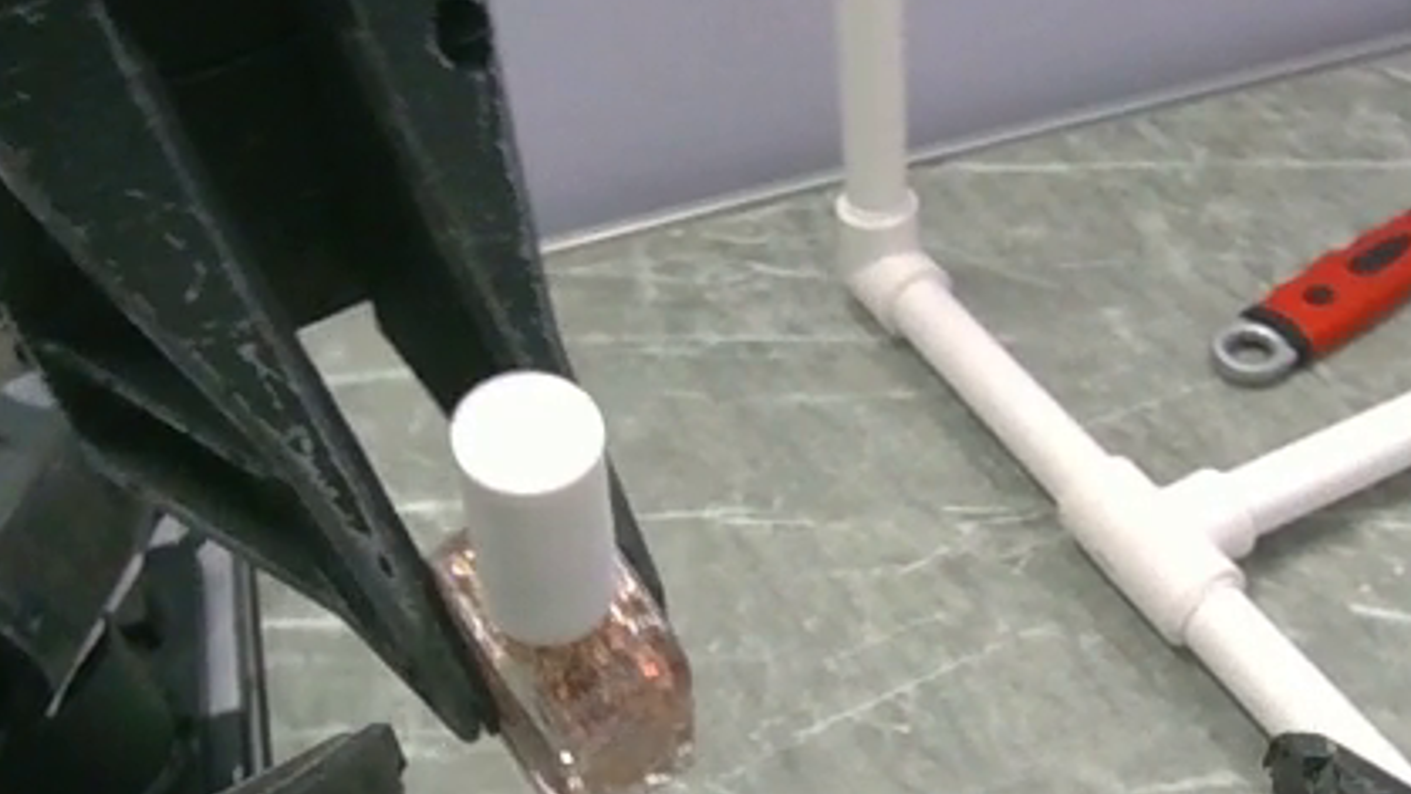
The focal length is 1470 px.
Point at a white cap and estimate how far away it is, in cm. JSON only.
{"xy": [531, 427], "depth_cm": 15.1}
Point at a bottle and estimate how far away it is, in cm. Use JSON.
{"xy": [562, 616], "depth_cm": 16.5}
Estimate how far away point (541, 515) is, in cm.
15.1
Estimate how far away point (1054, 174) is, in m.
0.692
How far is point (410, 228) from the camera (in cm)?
19.0
